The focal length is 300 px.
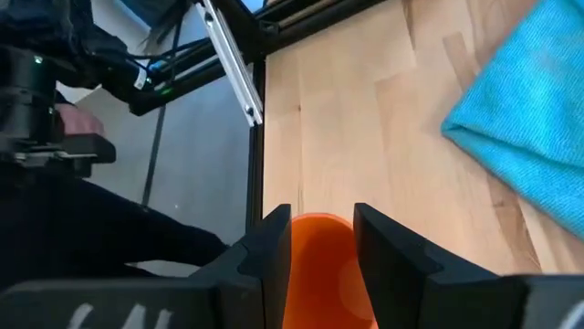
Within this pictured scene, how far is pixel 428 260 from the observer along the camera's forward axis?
2.55 inches

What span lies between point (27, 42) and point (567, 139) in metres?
0.54

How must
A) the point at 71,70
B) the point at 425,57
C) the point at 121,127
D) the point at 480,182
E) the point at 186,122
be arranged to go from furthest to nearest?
the point at 121,127 → the point at 186,122 → the point at 71,70 → the point at 425,57 → the point at 480,182

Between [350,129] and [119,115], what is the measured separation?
2771 millimetres

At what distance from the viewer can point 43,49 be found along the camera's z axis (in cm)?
36.2

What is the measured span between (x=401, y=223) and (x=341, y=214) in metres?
0.06

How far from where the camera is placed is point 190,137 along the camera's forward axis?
1.90 m

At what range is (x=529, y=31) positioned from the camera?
235 mm

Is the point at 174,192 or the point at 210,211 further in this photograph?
the point at 174,192

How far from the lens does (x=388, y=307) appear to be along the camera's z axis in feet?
0.25

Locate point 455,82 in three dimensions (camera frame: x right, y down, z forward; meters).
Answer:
(0.144, -0.076, 0.268)

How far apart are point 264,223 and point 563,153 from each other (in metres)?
0.22

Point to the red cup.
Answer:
(318, 273)

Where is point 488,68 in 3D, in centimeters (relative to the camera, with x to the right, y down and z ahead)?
(15.8, -8.1, 24.2)

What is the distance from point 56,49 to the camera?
0.37 m

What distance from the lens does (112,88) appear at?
0.48 m

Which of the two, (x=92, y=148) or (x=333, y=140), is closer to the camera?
(x=333, y=140)

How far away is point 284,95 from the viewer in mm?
373
